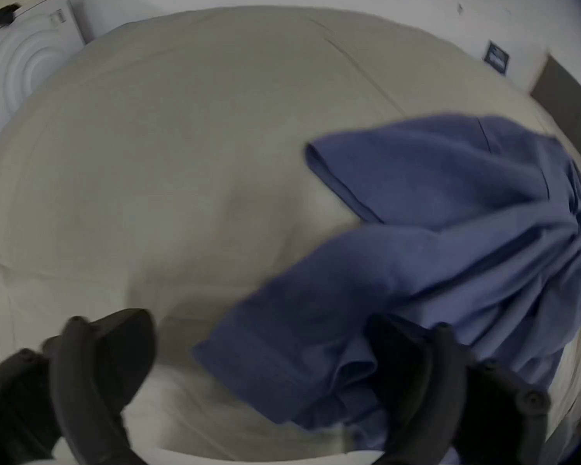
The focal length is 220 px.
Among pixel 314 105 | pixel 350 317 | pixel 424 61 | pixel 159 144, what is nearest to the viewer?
pixel 350 317

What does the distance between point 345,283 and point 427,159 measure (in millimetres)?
108

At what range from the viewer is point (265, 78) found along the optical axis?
16.1cm

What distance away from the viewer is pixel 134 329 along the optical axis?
65mm

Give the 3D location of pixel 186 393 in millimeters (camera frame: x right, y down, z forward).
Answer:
(-43, 74, 74)

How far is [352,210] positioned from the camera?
11.5cm

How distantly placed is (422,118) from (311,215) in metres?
0.142

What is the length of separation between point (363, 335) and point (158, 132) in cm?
18.1

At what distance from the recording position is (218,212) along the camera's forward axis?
109mm

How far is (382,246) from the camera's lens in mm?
105

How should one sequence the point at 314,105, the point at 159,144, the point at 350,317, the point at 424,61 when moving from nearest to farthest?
the point at 350,317 < the point at 159,144 < the point at 314,105 < the point at 424,61

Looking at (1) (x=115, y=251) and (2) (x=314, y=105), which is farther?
(2) (x=314, y=105)

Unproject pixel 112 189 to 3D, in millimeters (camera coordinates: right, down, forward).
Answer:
(-116, -27, 110)

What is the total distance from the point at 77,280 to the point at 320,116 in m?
0.194

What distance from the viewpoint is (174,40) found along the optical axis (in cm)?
21.5

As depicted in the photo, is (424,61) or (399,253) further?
(424,61)

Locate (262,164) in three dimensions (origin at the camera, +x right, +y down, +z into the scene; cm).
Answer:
(-1.6, -3.9, 12.2)

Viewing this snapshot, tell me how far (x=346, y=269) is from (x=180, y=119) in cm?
15.2

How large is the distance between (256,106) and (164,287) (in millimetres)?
136

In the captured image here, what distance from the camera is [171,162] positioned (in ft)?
0.393

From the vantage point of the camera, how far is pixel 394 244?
106 mm

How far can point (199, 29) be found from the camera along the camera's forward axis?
9.17 inches

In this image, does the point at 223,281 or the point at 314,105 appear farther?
the point at 314,105
